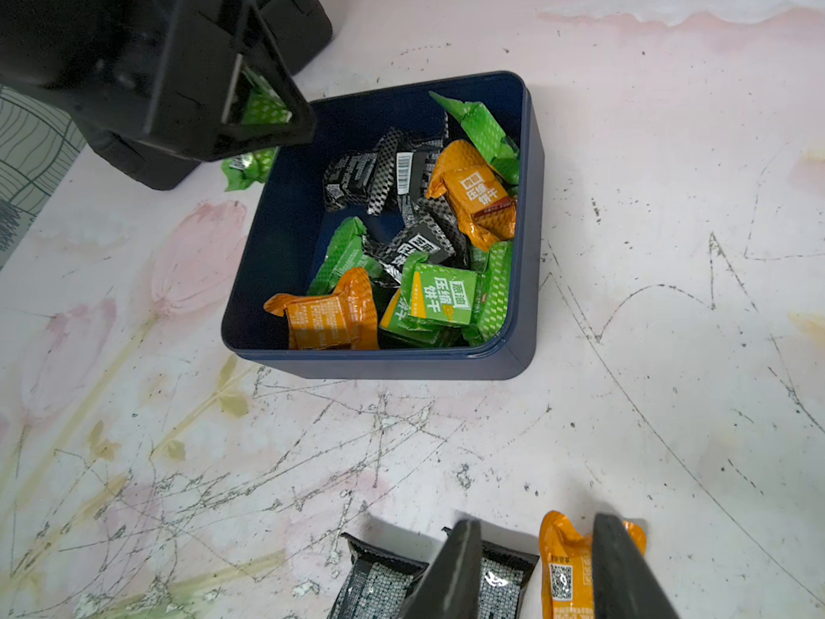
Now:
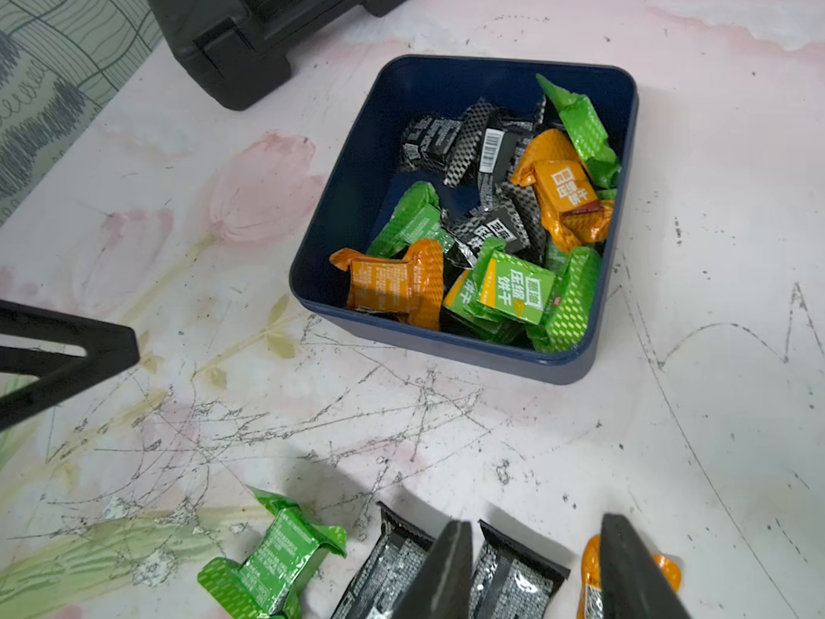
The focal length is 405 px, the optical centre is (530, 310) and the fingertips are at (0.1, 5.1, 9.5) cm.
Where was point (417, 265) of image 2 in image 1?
[351, 295]
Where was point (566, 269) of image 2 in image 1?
[487, 265]
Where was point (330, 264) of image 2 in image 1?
[266, 313]
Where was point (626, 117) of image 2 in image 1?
[520, 112]
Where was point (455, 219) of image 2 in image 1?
[379, 243]
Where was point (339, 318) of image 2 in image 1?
[281, 361]
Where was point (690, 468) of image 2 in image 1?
[640, 430]
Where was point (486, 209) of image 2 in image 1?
[408, 227]
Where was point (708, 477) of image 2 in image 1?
[658, 435]
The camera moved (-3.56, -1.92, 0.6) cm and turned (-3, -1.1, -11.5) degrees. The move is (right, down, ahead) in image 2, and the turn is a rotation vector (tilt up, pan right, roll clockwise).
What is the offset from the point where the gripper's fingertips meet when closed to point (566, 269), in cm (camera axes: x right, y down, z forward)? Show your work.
Match in image 1: (487, 265)
Lens distortion: small
Corrected for the turn = (487, 265) rotated by (3, 1.1, 11.5) degrees = (507, 237)
Shift in x = 507 − 566 = -59 px
Pixels from centre = 507 − 530 = -23 px
Depth = (focal length × move right − pixels from centre × move ahead) / shift = (405 × (-3.56) − (-23) × 0.6) / (-59) = (-1441.8 − (-13.8)) / (-59) = -1428 / (-59) = 24.2 cm
Right of the camera ≈ 2.1 cm
Down from the camera ≈ -2.3 cm
From the fingertips = (right, down, depth) − fingertips = (2.1, -2.3, 24.2) − (0.1, 5.1, 9.5) = (2.0, -7.4, 14.7) cm
Between the fingers? no
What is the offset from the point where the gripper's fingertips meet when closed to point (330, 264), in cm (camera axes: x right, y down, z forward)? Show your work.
Match in image 1: (266, 313)
Lens distortion: small
Corrected for the turn = (266, 313) rotated by (3, 1.1, 11.5) degrees = (283, 240)
Shift in x = 283 − 330 = -47 px
Pixels from centre = 283 − 530 = -247 px
Depth = (focal length × move right − pixels from centre × move ahead) / shift = (405 × (-3.56) − (-247) × 0.6) / (-47) = (-1441.8 − (-148.2)) / (-47) = -1293.6 / (-47) = 27.5 cm
Right of the camera ≈ -13.5 cm
Down from the camera ≈ -2.8 cm
From the fingertips = (right, down, depth) − fingertips = (-13.5, -2.8, 27.5) − (0.1, 5.1, 9.5) = (-13.6, -7.9, 18.0) cm
Between the fingers? no
